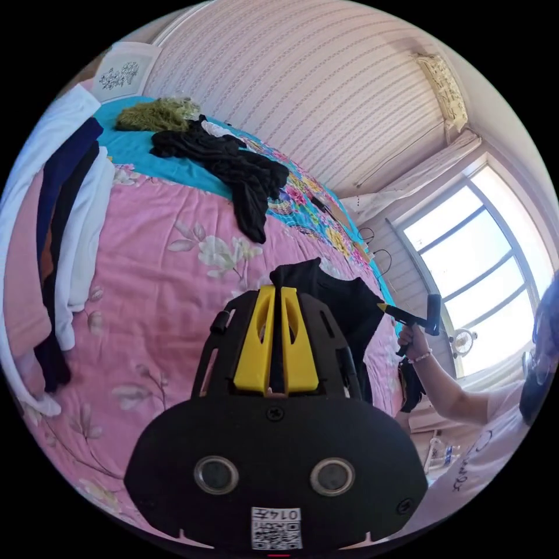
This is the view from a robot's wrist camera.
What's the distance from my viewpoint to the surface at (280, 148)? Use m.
1.191 meters
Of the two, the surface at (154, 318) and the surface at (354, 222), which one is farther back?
The surface at (354, 222)
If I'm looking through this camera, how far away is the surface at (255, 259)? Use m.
0.383 meters
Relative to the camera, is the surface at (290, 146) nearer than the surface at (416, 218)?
Yes
